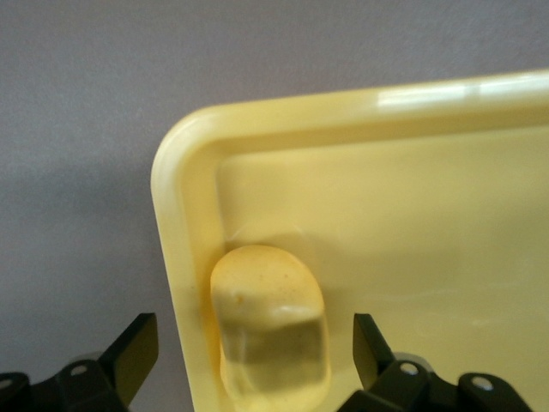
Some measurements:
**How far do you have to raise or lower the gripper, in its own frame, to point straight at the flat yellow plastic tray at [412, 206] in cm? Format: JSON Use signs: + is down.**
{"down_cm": -6.2}

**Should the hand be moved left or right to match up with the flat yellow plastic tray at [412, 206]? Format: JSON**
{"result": "right"}

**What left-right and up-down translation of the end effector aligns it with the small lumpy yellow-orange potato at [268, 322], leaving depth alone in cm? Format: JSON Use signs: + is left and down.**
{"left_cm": -0.6, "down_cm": -0.8}

